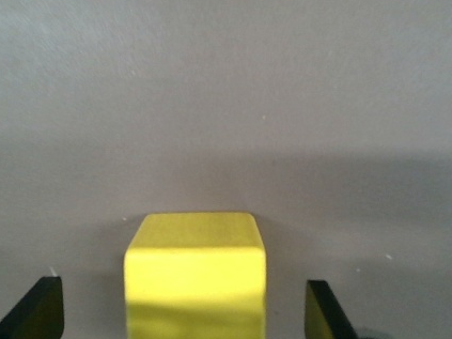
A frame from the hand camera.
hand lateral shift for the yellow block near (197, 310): 0.4 centimetres to the right
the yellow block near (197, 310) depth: 14.4 centimetres
